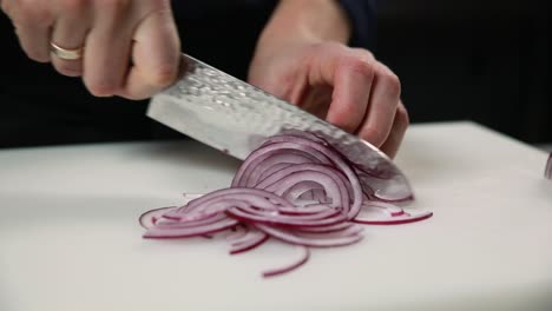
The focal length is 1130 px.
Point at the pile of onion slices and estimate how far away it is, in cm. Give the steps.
Pixel: (288, 202)
Opposite edges: (139, 220), (408, 190)
Size in pixels = √((408 − 139)² + (220 − 190)²) = 271 px
Physical size ≈ 15.7 cm
Depth = focal length × physical size / size in pixels = 1130 × 15.7 / 271 = 65.5 cm
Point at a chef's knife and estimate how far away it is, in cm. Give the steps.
Pixel: (251, 118)
Opposite edges: (157, 94), (405, 177)
Size in pixels = √((405 − 157)² + (177 − 94)²) = 262 px
Physical size ≈ 16.1 cm
Depth = focal length × physical size / size in pixels = 1130 × 16.1 / 262 = 69.4 cm
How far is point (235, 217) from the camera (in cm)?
62.8
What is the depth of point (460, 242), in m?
0.64
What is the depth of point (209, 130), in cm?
73.1
